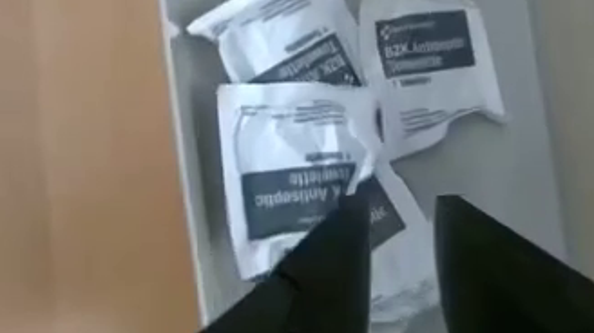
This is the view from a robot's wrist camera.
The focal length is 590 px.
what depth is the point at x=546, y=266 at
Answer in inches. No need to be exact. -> 3 in
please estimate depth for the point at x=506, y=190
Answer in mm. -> 202 mm
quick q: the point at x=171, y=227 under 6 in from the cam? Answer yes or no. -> no
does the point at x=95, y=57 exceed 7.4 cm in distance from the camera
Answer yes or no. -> yes
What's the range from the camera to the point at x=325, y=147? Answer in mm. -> 185 mm
